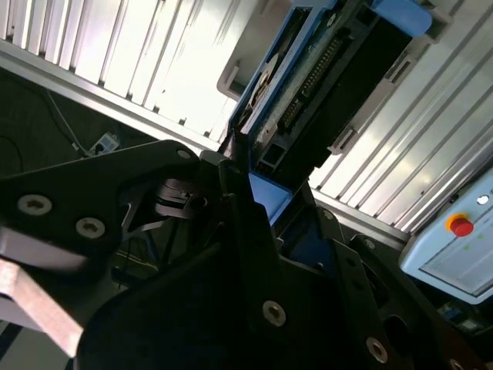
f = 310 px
Question: Would the round knob go between two walls 41mm apart?
(A) Yes (B) No
Answer: A

Question: Tell me the distance between the camera and the round knob.
(A) 464mm (B) 224mm (C) 108mm
Answer: A

